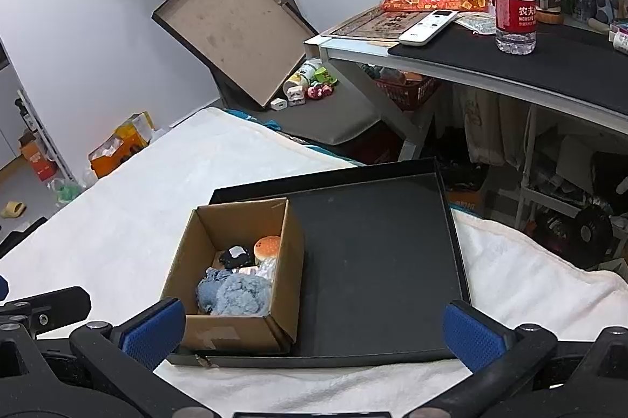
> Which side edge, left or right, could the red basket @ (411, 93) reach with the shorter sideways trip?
right
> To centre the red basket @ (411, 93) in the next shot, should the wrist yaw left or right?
right
